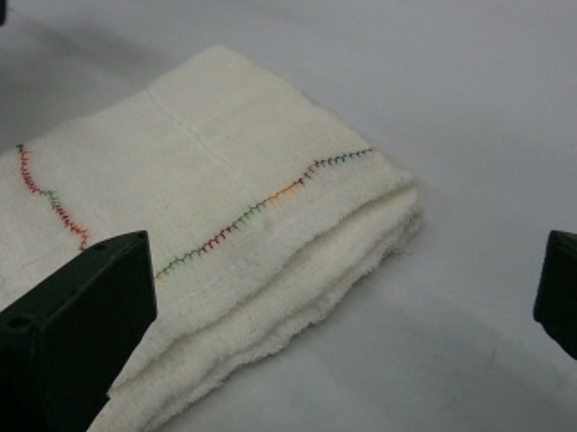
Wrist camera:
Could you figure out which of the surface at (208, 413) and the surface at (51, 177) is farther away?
The surface at (51, 177)
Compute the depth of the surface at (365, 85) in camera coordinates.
0.189 m
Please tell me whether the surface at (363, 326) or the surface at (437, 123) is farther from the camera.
The surface at (437, 123)
